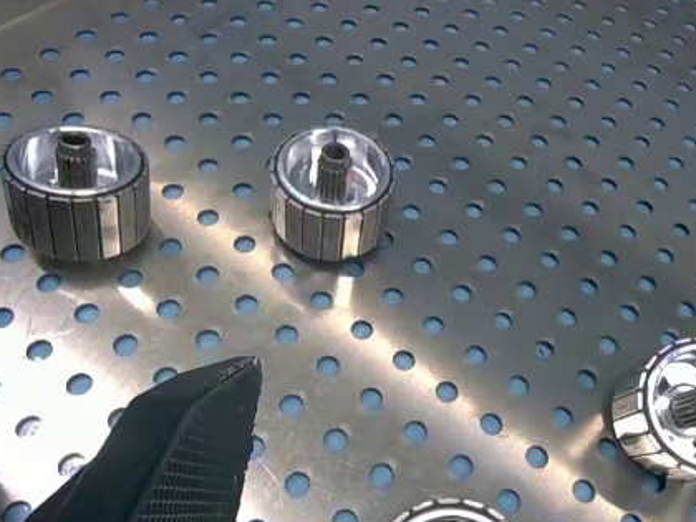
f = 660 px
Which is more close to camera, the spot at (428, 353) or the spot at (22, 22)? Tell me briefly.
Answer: Closer: the spot at (428, 353)
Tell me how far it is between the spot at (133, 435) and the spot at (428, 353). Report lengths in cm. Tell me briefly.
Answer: Looks like 13.5 centimeters.
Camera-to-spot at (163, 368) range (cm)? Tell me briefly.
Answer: The depth is 18.8 centimeters.
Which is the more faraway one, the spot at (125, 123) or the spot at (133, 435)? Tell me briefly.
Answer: The spot at (125, 123) is farther.
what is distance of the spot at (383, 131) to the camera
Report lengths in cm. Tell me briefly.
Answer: It's about 25.0 centimeters away.
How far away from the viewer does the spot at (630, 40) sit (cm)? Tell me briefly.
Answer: It's about 30.2 centimeters away.
